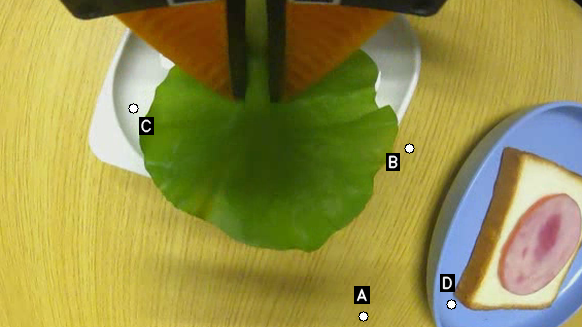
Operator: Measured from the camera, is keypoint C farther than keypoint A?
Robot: No
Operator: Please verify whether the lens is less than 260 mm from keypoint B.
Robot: Yes
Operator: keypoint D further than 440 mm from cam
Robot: No
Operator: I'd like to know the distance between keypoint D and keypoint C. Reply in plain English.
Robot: Approximately 237 mm.
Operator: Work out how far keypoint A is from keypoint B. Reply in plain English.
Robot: Around 130 mm.
